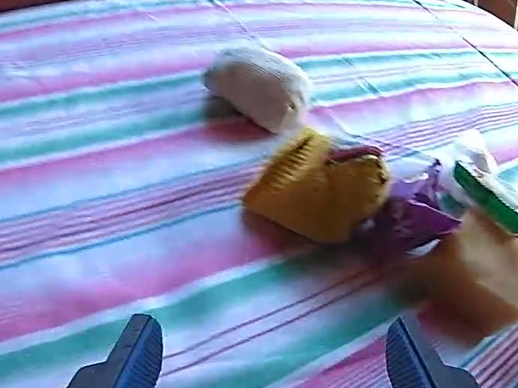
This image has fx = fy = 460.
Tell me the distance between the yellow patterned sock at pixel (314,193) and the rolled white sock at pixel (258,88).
9.9 centimetres.
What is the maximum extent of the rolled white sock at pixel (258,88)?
7.8 centimetres.
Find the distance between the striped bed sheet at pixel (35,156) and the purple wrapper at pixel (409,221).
23.0 centimetres.
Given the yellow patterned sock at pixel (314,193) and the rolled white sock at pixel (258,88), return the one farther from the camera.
The rolled white sock.
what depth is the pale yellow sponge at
23.4 centimetres.
